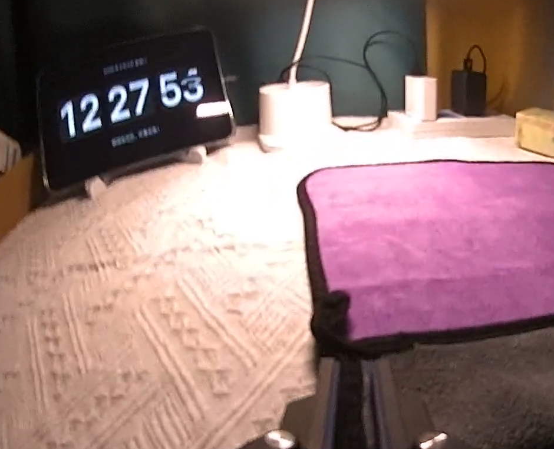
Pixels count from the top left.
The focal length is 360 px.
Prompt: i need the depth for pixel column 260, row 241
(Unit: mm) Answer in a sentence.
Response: Pixel column 260, row 241 is at a depth of 250mm.

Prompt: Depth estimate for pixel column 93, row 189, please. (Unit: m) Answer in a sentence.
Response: The distance from the camera to pixel column 93, row 189 is 0.391m.

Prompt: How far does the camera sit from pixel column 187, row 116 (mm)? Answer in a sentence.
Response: Looking through the camera, pixel column 187, row 116 is about 443mm away.

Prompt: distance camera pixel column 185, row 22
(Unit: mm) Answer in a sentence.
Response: Measured from the camera, pixel column 185, row 22 is 453mm away.

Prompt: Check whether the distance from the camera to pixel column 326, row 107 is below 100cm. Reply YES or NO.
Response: YES

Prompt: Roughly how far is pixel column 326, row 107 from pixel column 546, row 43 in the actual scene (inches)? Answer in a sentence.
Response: The segment joining pixel column 326, row 107 and pixel column 546, row 43 has a length of 15.1in.

